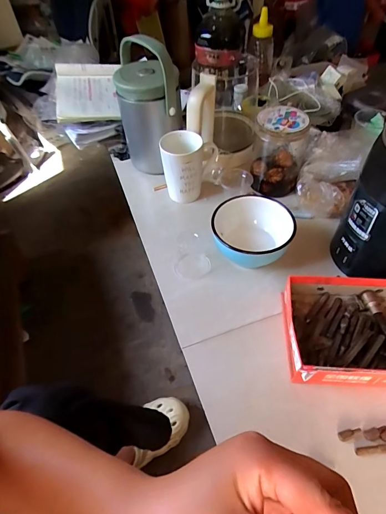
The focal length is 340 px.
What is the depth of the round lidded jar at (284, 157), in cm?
68.1
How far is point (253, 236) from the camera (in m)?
0.553
